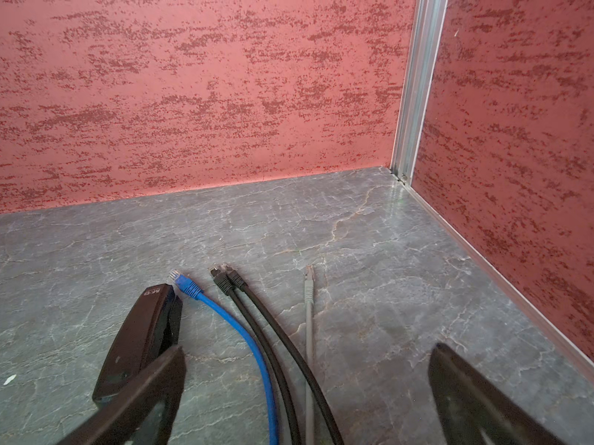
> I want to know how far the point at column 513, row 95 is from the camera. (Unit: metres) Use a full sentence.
The point at column 513, row 95 is at a depth of 0.275 m.
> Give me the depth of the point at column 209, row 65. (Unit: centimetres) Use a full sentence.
The distance between the lens and the point at column 209, row 65 is 37.1 cm.
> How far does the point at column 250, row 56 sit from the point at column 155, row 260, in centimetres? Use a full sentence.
Measured in 3D, the distance from the point at column 155, row 260 to the point at column 250, row 56 is 30.1 cm.
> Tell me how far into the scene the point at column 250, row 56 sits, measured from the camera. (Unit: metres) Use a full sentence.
The estimated depth of the point at column 250, row 56 from the camera is 0.371 m.
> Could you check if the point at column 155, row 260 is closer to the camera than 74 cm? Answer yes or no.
Yes.
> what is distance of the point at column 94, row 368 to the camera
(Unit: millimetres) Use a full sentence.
The distance between the lens and the point at column 94, row 368 is 217 mm.
